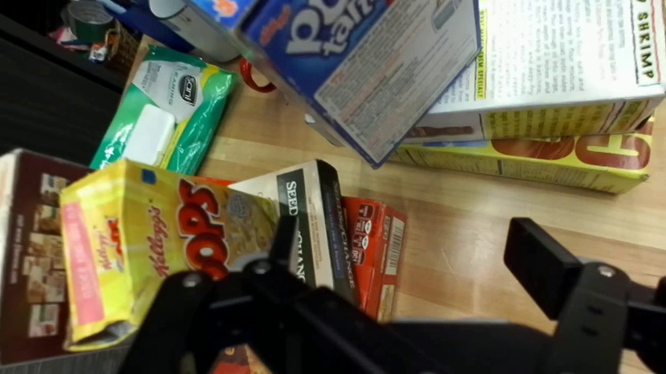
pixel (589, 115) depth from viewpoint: 20.7 cm
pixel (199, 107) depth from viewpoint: 43.2 cm
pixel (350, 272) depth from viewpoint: 27.2 cm
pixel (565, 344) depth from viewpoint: 7.7 cm
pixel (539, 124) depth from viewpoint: 22.5 cm
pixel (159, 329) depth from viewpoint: 8.7 cm
